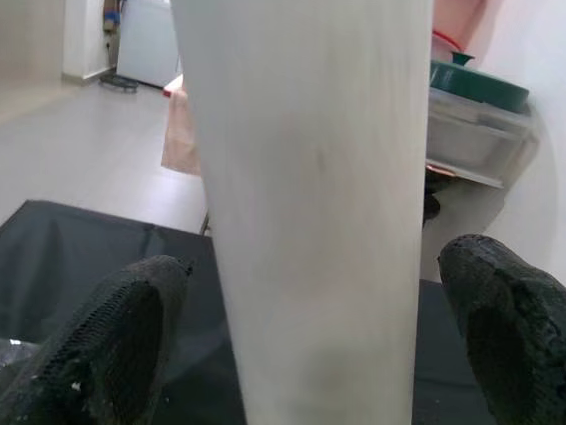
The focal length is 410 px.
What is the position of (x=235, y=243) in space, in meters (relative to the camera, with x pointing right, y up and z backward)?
(-0.009, -0.006, -0.076)

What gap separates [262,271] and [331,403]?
3.2 centimetres

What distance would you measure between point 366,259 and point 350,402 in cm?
3.2

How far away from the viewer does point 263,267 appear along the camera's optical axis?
76 millimetres

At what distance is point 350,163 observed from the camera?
0.219 feet

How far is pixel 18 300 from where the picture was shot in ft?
1.113

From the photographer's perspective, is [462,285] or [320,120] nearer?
[320,120]

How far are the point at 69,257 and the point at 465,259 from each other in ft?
1.343

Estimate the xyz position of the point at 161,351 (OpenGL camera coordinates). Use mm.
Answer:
(-24, -28, -81)

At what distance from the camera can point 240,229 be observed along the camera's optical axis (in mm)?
74

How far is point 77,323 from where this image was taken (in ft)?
0.214

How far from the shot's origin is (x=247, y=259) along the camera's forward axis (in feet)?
0.250

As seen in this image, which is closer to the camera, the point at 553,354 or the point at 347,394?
the point at 553,354

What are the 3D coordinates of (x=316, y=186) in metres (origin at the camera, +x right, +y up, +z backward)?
(0.006, 0.004, -0.068)

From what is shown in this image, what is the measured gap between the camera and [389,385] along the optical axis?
0.273 ft

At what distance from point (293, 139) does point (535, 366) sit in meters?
0.052

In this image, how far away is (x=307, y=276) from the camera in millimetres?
75

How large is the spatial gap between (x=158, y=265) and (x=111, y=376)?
3.1 centimetres

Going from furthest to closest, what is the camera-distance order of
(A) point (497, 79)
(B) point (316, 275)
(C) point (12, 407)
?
(A) point (497, 79) → (B) point (316, 275) → (C) point (12, 407)

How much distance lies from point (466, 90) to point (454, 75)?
0.037 m

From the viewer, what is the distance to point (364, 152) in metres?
0.067

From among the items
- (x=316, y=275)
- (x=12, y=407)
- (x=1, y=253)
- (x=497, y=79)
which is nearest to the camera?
(x=12, y=407)
